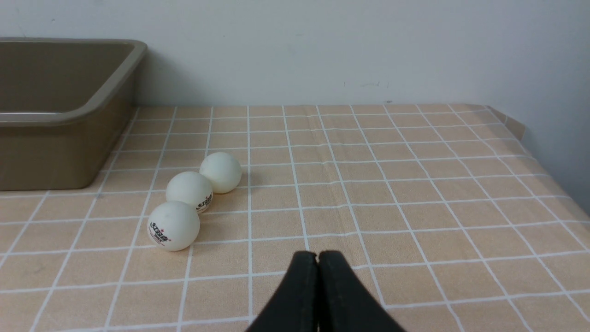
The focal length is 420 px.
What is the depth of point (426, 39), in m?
0.563
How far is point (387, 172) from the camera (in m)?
0.458
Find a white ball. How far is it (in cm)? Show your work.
Location: (220, 168)
Edges: (210, 154), (234, 188)
Size in the image = sqrt((234 - 210)**2 + (188 - 154)**2) = 42 px
Real size ~ 3.9 cm
Depth = focal length * real size / size in the image = 420 * 3.9 / 42 = 39.0 cm
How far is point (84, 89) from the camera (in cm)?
53.1
